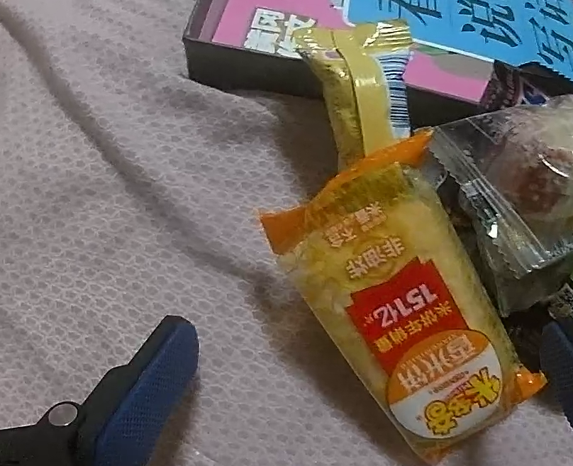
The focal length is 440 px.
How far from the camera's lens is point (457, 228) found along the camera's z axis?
0.12 meters

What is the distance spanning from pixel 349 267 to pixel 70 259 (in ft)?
0.31

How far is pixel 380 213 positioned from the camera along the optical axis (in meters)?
0.11

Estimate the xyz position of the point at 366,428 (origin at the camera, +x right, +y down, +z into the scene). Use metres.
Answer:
(0.024, 0.066, 0.135)

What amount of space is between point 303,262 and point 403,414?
52 mm

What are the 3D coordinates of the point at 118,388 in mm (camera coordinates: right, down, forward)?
(-37, 33, 85)

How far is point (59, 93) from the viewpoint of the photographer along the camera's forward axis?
0.489 feet

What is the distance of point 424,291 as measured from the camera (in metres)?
0.11

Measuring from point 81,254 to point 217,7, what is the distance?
11.7cm

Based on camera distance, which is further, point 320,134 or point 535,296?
point 320,134

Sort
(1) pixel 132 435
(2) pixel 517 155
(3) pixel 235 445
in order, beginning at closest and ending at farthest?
(1) pixel 132 435 < (2) pixel 517 155 < (3) pixel 235 445

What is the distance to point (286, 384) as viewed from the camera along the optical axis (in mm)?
138

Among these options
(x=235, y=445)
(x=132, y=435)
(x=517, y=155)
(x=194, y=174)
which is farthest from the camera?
(x=194, y=174)

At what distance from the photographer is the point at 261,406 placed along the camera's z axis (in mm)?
134

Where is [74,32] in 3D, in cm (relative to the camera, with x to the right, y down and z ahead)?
(-9.2, -7.8, 15.3)

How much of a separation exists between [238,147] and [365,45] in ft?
0.19

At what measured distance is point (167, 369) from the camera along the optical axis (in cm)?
10.3

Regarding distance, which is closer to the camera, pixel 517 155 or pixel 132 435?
pixel 132 435

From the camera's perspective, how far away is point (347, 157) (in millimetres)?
128

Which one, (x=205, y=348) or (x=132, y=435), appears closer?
(x=132, y=435)

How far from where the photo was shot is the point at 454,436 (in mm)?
115

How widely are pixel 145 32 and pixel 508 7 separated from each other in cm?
20.7

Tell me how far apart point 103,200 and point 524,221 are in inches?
5.42
